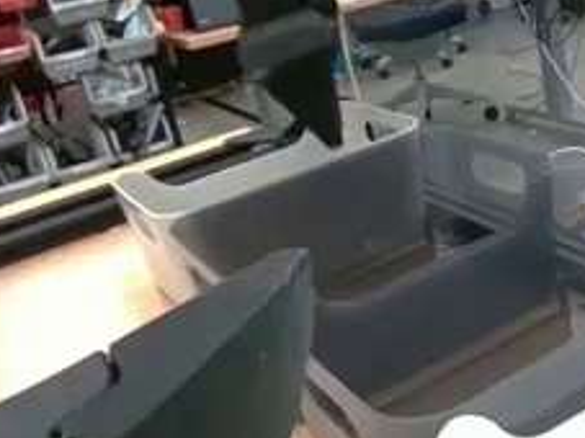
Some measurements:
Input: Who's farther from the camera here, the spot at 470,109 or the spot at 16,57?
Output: spot at 470,109
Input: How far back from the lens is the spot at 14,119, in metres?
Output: 2.1
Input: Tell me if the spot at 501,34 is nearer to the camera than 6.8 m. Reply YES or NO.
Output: YES.
